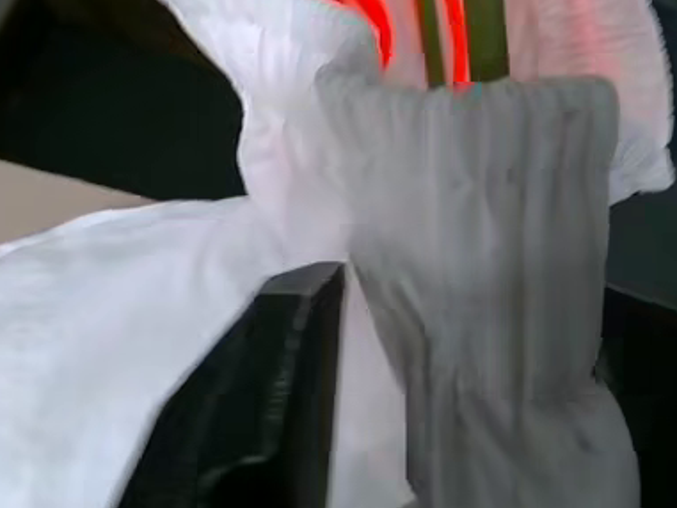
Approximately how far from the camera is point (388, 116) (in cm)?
7.9

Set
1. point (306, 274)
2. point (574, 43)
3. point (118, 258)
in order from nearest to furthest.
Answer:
point (306, 274)
point (574, 43)
point (118, 258)

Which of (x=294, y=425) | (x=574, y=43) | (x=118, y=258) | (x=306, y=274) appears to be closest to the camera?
(x=294, y=425)

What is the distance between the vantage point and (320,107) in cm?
9.2

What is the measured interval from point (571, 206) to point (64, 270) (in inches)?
10.16

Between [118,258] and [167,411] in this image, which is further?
[118,258]

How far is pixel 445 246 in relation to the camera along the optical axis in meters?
0.08

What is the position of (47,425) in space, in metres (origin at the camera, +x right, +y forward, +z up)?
(-0.106, 0.268, -0.063)

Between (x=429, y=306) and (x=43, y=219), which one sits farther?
(x=43, y=219)

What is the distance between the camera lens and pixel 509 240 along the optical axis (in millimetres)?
72

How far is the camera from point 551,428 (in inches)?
2.99

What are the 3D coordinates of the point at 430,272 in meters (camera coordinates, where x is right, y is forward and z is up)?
(0.011, 0.078, -0.002)

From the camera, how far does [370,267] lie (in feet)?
0.29

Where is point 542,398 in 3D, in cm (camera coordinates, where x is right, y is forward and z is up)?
(2.3, 7.7, -1.6)

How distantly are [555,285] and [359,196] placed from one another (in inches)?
1.04

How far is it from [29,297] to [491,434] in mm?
253

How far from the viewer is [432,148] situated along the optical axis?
7.4 cm

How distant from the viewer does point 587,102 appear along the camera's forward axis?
0.237 ft

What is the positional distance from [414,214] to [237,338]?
2.3 centimetres

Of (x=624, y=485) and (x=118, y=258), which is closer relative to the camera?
(x=624, y=485)

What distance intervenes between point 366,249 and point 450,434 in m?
0.03

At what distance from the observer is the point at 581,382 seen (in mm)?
77
